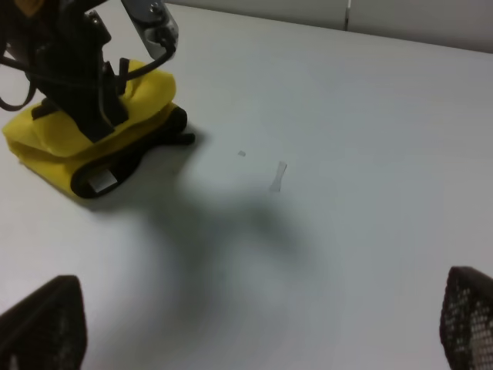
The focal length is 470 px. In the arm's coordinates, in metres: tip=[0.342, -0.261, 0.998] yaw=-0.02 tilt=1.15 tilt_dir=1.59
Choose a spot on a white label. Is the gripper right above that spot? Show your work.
White label: at (103, 180)
Going straight down, the gripper lands: below the picture
Gap right in the picture ≈ -0.152 m
Gap up in the picture ≈ 0.259 m
Picture right, in the arm's axes = (cos(yaw), sin(yaw)) = (cos(-0.02), sin(-0.02)) = (1.000, -0.020)
Picture up, in the arm's axes = (-sin(yaw), cos(yaw)) = (0.020, 1.000)
Move = gap right × picture right + gap up × picture up = -0.152 × (1.000, -0.020) + 0.259 × (0.020, 1.000) = (-0.147, 0.262) m
New position = tip + move = (0.342, -0.261) + (-0.147, 0.262) = (0.195, 0.001) m
Length of the move = √((-0.147)² + 0.262²) = 0.300 m
Lined up (within 0.02 m)? 0.300 ≥ 0.02, so no
